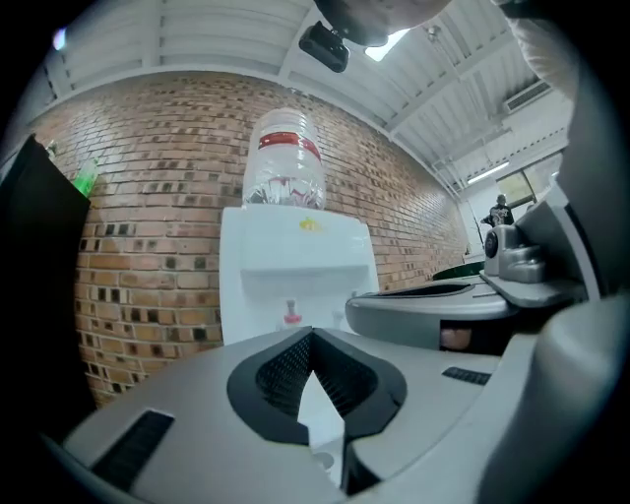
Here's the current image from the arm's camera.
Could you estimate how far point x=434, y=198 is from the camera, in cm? In this image, the depth of point x=434, y=198 is roughly 197.3 cm.
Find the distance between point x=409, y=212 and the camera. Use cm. The distance between the lens and point x=409, y=212 is 127.5 cm.
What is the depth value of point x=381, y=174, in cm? The distance from the camera to point x=381, y=174 is 113.7 cm.
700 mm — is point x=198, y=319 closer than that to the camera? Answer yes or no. Yes.
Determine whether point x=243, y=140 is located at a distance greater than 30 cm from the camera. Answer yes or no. Yes.
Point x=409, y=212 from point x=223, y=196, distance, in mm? The distance from point x=409, y=212 to point x=223, y=196 is 1489 mm.
